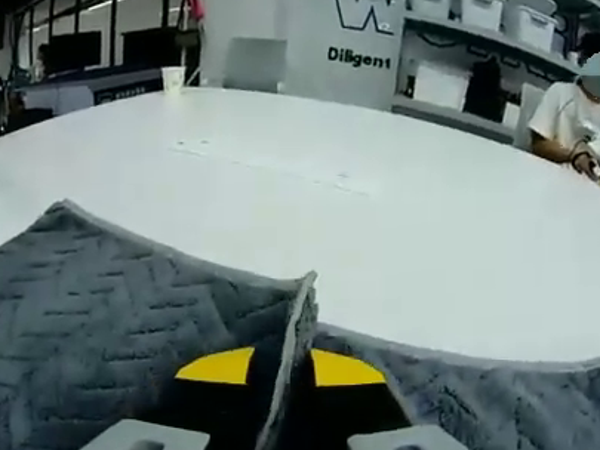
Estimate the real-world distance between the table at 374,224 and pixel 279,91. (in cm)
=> about 210.4cm
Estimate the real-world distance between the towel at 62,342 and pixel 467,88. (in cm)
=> about 235.2cm
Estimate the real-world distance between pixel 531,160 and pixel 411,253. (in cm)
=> about 70.7cm
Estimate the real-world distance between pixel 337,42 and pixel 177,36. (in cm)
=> about 132.4cm
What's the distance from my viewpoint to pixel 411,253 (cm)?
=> about 23.5cm
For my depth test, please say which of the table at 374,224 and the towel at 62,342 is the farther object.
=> the table
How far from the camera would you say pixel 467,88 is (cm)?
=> about 180.4cm
